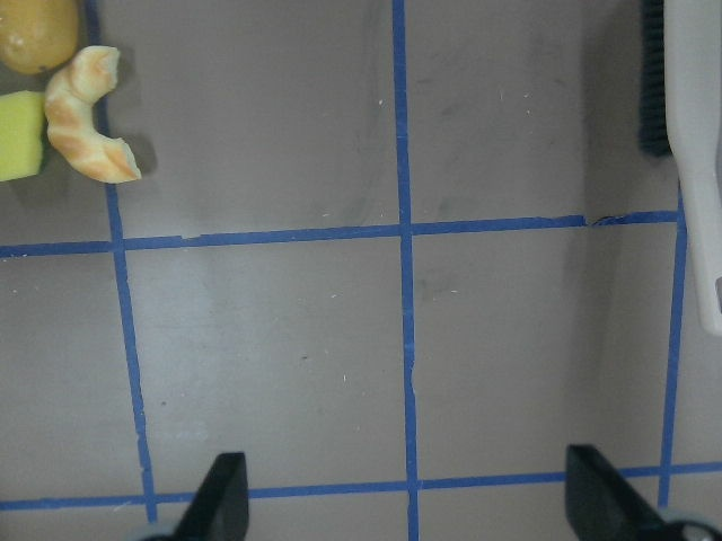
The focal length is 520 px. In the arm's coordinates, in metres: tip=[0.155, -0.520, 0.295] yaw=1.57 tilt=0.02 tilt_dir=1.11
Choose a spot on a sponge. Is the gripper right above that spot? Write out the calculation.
Sponge: at (20, 107)
Where the gripper would land: (373, 300)
Offset right in the image ≈ -0.272 m
Offset up in the image ≈ 0.163 m
Image right, in the arm's axes = (cos(yaw), sin(yaw)) = (cos(1.57), sin(1.57)) = (0.001, 1.000)
Image up, in the arm's axes = (-sin(yaw), cos(yaw)) = (-1.000, 0.001)
Move = offset right × image right + offset up × image up = -0.272 × (0.001, 1.000) + 0.163 × (-1.000, 0.001) = (-0.163, -0.272) m
Goal = tip + move = (0.155, -0.520) + (-0.163, -0.272) = (-0.008, -0.792) m
Length of the move = √((-0.163)² + (-0.272)²) = 0.317 m
Lined up (within 0.02 m)? 0.317 ≥ 0.02, so no
